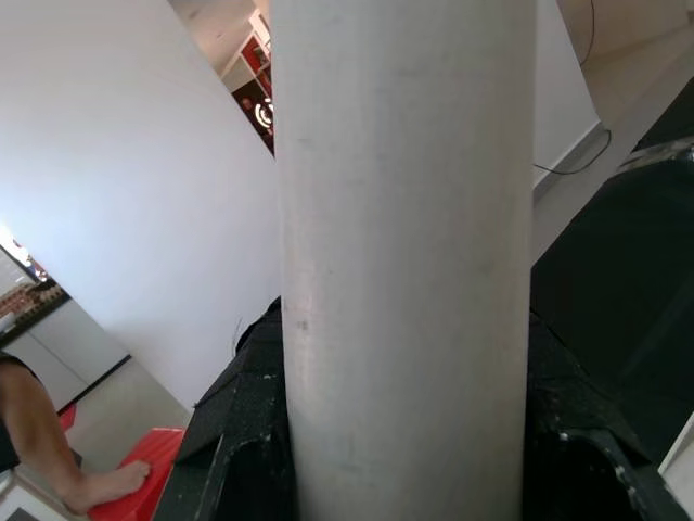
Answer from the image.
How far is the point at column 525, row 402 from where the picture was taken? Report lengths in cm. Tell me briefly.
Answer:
Depth: 6.3 centimetres.
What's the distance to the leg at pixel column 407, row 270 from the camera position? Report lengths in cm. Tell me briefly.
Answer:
It's 5.3 centimetres away.
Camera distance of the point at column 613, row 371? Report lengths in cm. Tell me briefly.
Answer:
It's roughly 32.9 centimetres from the lens.
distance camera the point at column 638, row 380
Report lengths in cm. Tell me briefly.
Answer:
The depth is 31.2 centimetres.
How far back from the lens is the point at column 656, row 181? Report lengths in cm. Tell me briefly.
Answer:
48.9 centimetres from the camera.
